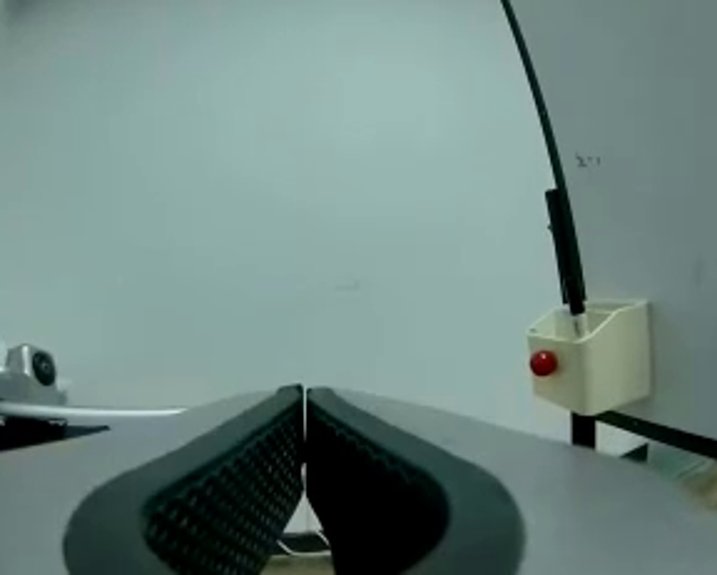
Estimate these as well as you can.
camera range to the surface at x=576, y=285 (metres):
0.554
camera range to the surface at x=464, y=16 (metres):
1.836
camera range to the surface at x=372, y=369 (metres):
1.635
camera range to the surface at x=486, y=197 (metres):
1.783
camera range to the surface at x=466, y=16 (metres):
1.839
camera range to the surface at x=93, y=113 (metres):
1.399
